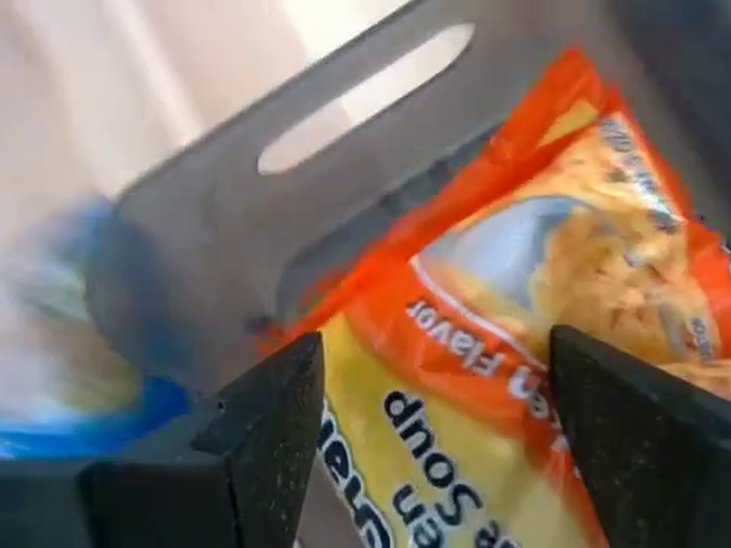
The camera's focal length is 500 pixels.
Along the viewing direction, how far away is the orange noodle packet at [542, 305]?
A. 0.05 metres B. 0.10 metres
B
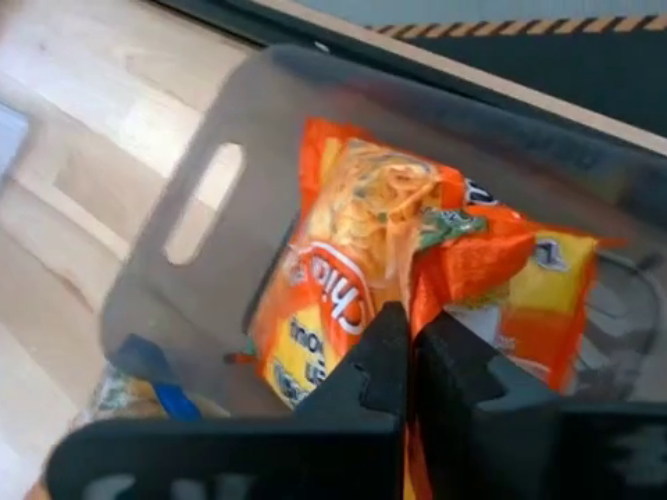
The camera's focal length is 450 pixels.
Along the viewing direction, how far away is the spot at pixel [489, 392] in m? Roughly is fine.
0.06 metres
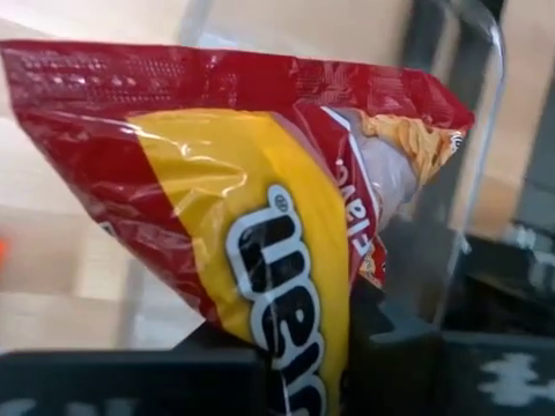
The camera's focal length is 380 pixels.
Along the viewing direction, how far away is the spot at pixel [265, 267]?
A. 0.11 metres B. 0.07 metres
B
